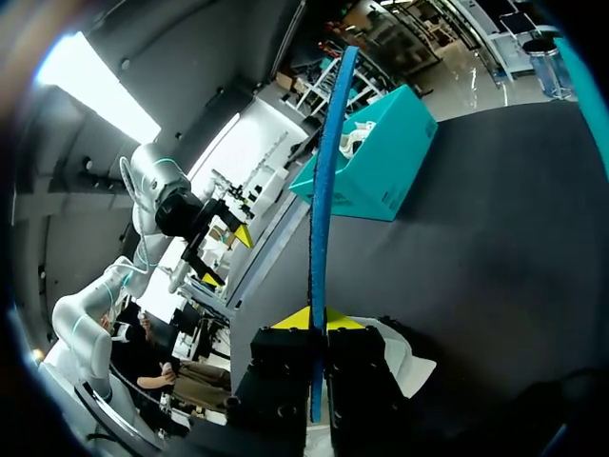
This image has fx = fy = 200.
- Estimate the distance between the camera and the spot at pixel 439,364.
- 15.4 cm.
- Find out if the spot at pixel 382,260 is farther than 70 cm from the camera
Write 1 for yes and 0 for no.
- 0
- What's the camera's distance to the spot at pixel 269,82?
- 392.6 cm.
- the spot at pixel 166,235 vs the spot at pixel 199,370, which is further away
- The spot at pixel 199,370.
